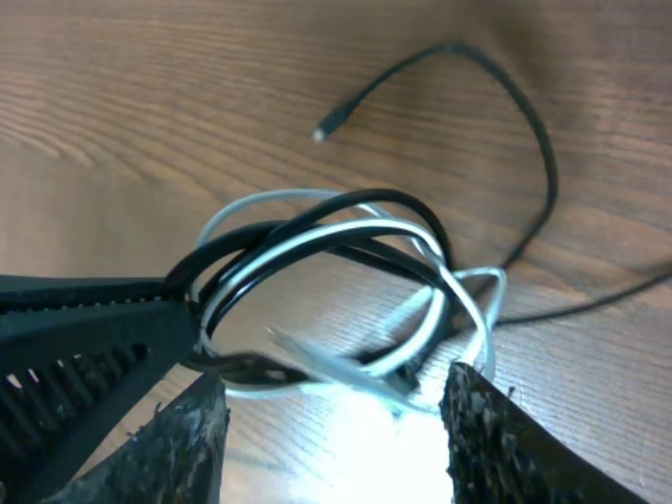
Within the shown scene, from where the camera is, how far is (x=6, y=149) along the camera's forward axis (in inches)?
20.17

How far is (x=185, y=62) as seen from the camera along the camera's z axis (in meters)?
0.378

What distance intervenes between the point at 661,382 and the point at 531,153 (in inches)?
5.33

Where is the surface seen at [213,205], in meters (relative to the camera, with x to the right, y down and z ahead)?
(-0.100, -0.038, 0.367)

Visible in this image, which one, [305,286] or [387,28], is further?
[305,286]

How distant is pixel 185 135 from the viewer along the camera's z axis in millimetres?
379

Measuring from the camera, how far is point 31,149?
489mm

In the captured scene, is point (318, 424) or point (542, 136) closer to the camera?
point (542, 136)

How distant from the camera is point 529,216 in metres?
0.258

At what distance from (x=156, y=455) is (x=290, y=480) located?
12.21 inches

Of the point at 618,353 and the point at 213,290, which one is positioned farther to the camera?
the point at 618,353

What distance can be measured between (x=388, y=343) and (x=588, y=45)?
205 mm

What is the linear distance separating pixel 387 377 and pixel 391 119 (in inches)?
6.57

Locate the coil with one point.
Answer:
[328, 259]

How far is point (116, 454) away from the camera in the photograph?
6.3 cm

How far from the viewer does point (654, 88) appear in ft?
0.753

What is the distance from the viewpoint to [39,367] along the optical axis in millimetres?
103

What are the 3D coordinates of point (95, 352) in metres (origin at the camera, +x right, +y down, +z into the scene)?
(-0.060, 0.025, 0.112)
